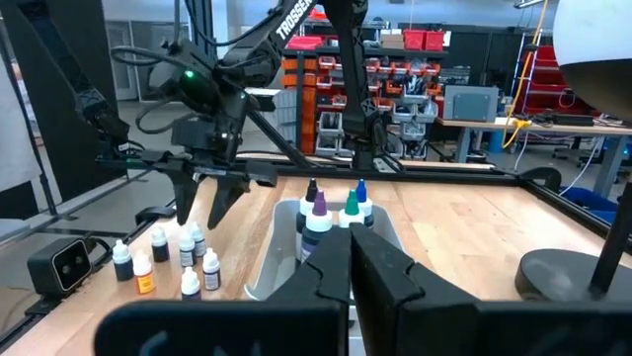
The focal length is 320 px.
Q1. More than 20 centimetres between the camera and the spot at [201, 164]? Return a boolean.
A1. True

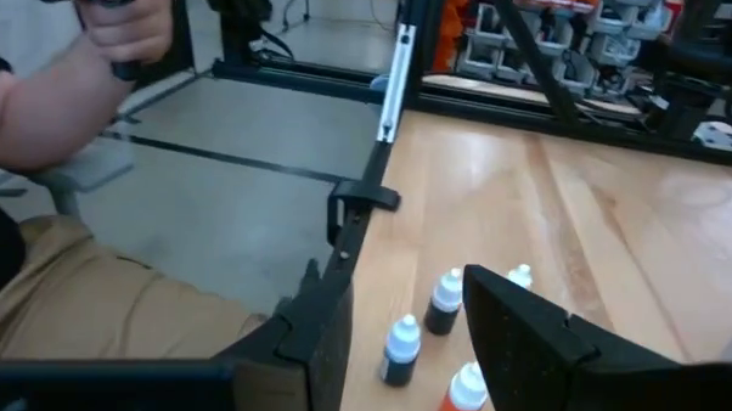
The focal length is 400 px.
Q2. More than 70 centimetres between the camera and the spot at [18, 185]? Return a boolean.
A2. True

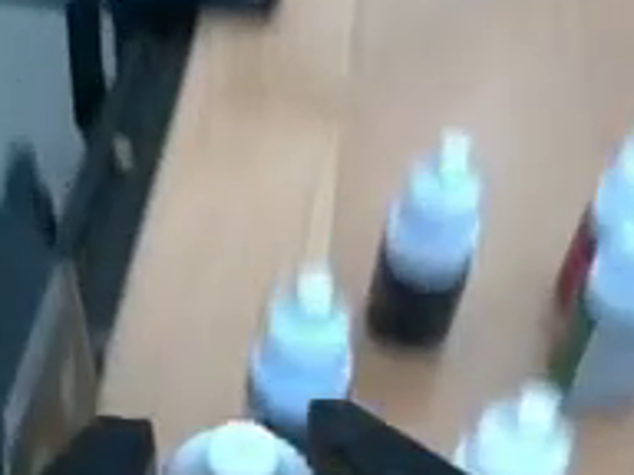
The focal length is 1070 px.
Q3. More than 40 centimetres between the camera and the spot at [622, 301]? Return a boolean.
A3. False

